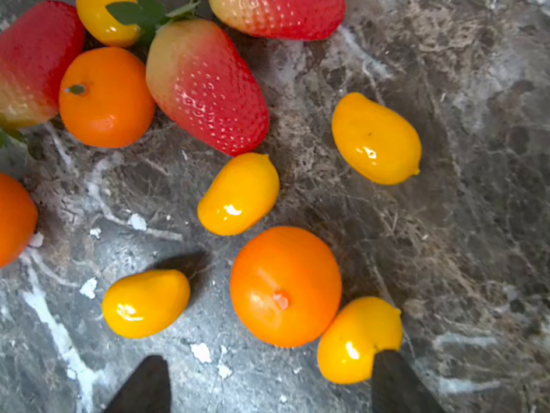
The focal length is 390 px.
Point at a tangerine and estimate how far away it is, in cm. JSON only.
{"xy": [285, 286], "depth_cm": 14.4}
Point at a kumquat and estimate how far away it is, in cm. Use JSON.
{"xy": [357, 340], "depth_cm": 14.8}
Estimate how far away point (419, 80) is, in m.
0.169
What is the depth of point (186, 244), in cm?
18.5
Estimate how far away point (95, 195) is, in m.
0.195
